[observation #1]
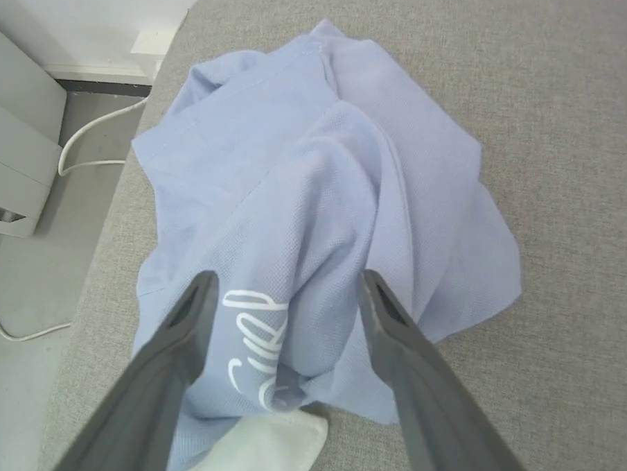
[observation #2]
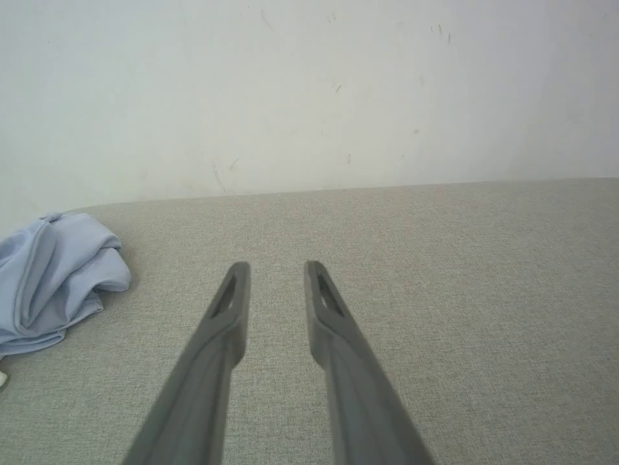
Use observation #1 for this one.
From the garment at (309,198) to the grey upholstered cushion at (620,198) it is 19.0 cm.
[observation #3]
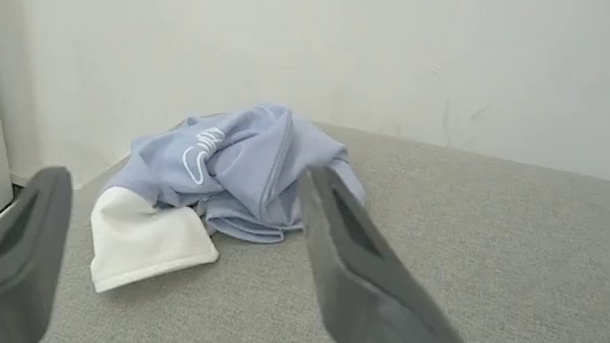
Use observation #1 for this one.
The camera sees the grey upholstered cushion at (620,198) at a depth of 19.9 cm.
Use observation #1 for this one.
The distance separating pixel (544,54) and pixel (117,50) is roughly 74.1 cm.
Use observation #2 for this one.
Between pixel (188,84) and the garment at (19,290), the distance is 42.4 cm.
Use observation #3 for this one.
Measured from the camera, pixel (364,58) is 77.1 cm away.
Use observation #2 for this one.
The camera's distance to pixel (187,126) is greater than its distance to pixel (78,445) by 36.8 cm.
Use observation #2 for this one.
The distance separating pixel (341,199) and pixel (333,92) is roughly 22.1 cm.
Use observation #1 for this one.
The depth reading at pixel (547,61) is 24.3 cm.
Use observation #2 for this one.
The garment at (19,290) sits 22.4 cm from the camera.
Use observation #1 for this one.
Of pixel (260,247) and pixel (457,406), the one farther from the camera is pixel (260,247).
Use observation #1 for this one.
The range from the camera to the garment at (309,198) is 14.3 cm.
